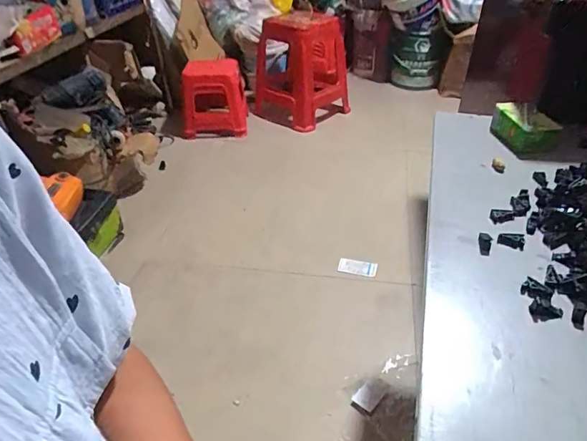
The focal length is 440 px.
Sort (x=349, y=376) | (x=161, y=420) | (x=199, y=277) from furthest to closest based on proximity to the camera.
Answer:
(x=199, y=277) > (x=349, y=376) > (x=161, y=420)

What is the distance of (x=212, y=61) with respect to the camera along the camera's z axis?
2.08 m

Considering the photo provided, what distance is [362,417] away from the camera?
908 millimetres

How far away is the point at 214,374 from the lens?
105.7 centimetres

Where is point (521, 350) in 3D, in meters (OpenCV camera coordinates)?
(0.210, 0.119, 0.392)

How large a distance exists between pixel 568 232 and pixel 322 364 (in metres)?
0.68

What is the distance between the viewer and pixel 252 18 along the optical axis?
91.07 inches

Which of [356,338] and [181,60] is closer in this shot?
[356,338]

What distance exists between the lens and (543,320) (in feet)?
1.38

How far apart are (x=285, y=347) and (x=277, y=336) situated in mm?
39

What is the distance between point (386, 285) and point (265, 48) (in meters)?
1.53

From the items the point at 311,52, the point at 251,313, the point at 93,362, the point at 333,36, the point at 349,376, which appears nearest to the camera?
the point at 93,362

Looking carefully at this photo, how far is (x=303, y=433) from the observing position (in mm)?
897

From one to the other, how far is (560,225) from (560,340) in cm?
18.0

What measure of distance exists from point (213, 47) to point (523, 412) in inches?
85.63

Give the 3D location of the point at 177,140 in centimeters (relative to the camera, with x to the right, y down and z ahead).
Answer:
(-52.7, -36.4, 201.7)

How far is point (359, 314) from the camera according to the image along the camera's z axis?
1138 millimetres

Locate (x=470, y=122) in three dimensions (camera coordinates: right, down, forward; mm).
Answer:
(332, -182, 802)

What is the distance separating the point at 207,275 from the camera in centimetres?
130.6

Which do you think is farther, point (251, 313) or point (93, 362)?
point (251, 313)

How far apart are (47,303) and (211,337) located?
3.131 feet

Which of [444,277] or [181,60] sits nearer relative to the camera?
[444,277]

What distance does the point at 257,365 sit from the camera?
3.453ft
